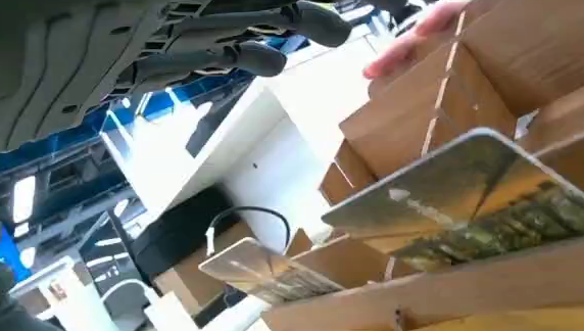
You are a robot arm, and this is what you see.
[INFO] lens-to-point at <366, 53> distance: 24.8 inches
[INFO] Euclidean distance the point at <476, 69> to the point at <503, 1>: 1.3 inches
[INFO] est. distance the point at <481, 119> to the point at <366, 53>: 17.8 inches
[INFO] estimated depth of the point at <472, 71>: 8.4 inches
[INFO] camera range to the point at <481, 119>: 7.8 inches
